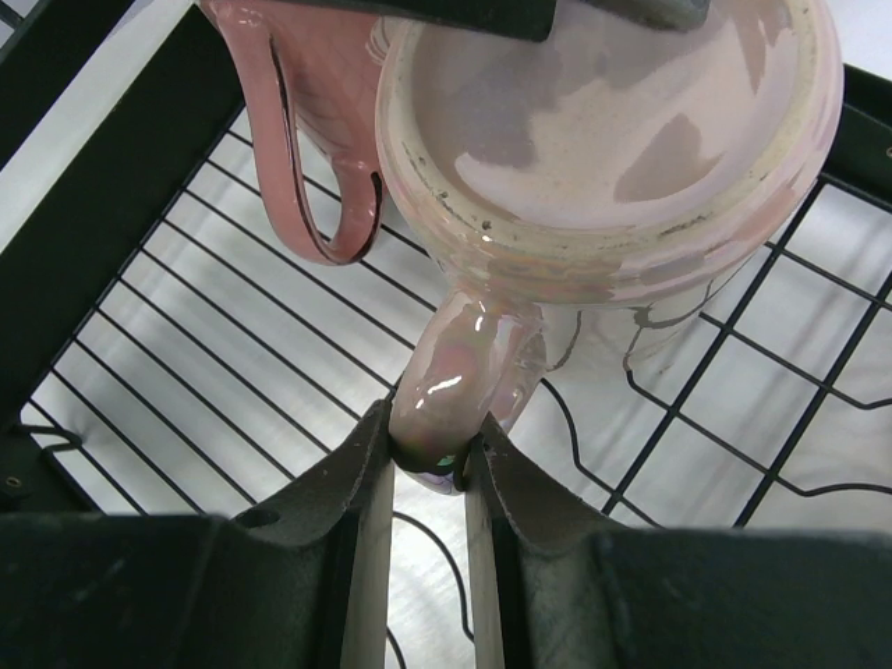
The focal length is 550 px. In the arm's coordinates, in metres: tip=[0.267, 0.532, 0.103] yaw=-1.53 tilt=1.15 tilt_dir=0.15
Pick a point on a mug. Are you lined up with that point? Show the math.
Mug: pixel (590, 177)
Where the gripper would land if lowered vertically: (470, 434)
Gap right in the image: about 0.041 m
Gap up in the image: about 0.031 m
Image right, in the arm's axes = (cos(yaw), sin(yaw)) = (cos(-1.53), sin(-1.53)) = (0.041, -0.999)
Image up, in the arm's axes = (-sin(yaw), cos(yaw)) = (0.999, 0.041)
Move = gap right * image right + gap up * image up = 0.041 * (0.041, -0.999) + 0.031 * (0.999, 0.041) = (0.033, -0.040) m
New position = tip + move = (0.267, 0.532) + (0.033, -0.040) = (0.300, 0.492) m
Distance to move = sqrt(0.033^2 + (-0.040)^2) = 0.052 m
Lined up (within 0.02 m)? 0.052 >= 0.02, so no
